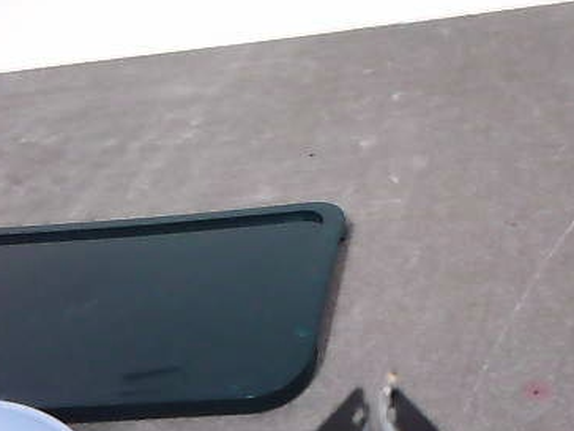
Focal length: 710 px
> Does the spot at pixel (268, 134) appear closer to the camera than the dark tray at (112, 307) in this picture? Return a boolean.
False
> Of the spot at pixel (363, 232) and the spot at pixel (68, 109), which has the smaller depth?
spot at pixel (363, 232)
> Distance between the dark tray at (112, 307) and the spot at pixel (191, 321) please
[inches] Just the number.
2.0
